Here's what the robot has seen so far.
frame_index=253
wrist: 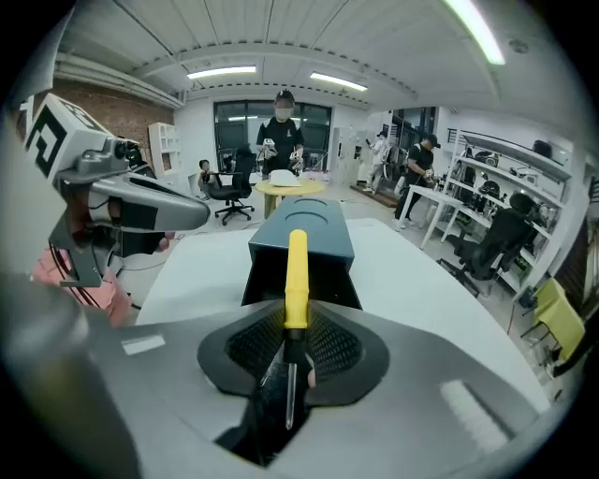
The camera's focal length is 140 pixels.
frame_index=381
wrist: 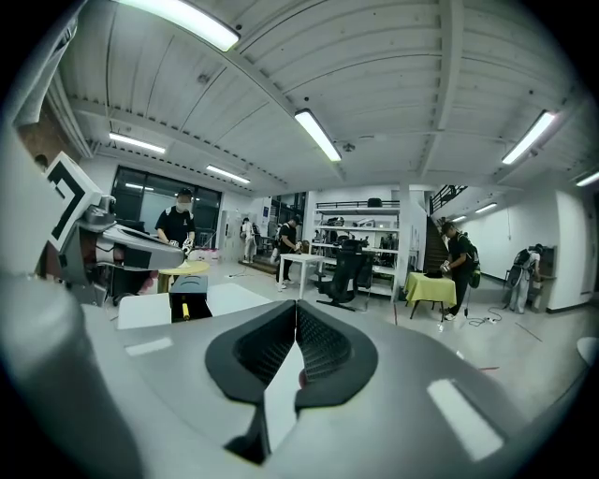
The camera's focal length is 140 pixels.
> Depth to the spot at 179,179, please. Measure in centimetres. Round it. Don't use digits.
Three hundred fifty-one centimetres.
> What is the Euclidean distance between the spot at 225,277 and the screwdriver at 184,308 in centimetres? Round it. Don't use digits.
Three hundred fourteen centimetres.
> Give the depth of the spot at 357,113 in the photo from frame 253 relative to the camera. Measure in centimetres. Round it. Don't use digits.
Three hundred fifty-six centimetres.
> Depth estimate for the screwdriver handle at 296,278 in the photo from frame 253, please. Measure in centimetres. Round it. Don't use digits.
Eleven centimetres.
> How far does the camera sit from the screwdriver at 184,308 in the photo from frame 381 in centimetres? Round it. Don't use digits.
Forty-one centimetres.
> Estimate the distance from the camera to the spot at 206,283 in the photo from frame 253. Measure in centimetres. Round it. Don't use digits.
Twenty-one centimetres.
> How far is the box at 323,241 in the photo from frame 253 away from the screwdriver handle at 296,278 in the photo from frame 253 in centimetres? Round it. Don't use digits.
Ten centimetres.
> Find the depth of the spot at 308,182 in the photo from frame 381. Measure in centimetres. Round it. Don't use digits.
Four hundred twenty-one centimetres.
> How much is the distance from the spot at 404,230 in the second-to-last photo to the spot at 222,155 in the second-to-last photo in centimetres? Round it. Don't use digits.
Five hundred twelve centimetres.
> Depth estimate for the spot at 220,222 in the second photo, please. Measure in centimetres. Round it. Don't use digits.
Four hundred seventy-two centimetres.
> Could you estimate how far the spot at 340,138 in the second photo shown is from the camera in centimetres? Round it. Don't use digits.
Two hundred sixteen centimetres.
